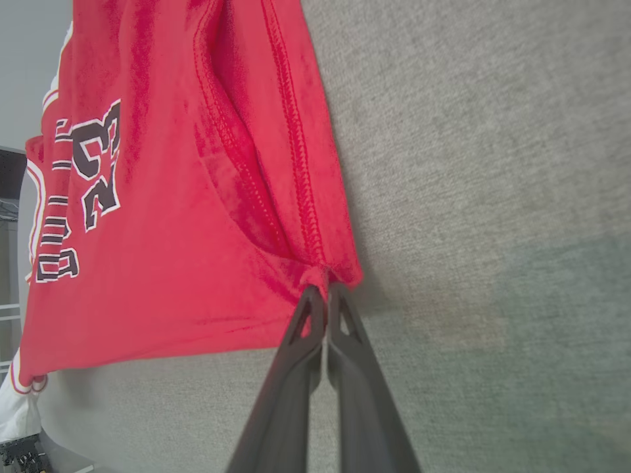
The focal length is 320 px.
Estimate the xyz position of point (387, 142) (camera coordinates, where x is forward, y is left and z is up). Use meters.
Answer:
(0.111, -0.024, 0.031)

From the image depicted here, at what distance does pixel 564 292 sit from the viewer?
0.08 metres

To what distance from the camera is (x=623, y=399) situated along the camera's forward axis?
0.243ft

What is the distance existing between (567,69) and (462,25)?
0.03 metres

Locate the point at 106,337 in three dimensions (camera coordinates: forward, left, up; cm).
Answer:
(19.4, 12.8, -6.2)

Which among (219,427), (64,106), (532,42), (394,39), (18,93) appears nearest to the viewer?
(532,42)

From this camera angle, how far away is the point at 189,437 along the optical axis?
0.18 meters

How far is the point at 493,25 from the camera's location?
0.306 feet

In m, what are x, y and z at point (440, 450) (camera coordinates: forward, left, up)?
(0.101, -0.042, -0.071)

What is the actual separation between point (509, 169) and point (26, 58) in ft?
3.30

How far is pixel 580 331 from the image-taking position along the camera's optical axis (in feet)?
0.26

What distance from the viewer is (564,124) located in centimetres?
8.3

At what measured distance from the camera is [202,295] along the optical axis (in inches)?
5.91

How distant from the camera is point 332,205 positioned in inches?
4.62

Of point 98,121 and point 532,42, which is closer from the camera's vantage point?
point 532,42

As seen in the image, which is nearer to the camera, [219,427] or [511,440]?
[511,440]

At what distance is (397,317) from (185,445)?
165mm

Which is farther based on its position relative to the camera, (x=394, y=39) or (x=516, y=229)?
(x=394, y=39)

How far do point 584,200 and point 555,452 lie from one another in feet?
0.23

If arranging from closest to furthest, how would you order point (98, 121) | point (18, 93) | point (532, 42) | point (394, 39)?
1. point (532, 42)
2. point (394, 39)
3. point (98, 121)
4. point (18, 93)

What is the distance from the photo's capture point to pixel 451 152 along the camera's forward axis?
0.325 feet

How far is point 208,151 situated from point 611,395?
16.2cm

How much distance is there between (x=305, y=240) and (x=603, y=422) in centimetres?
10.1
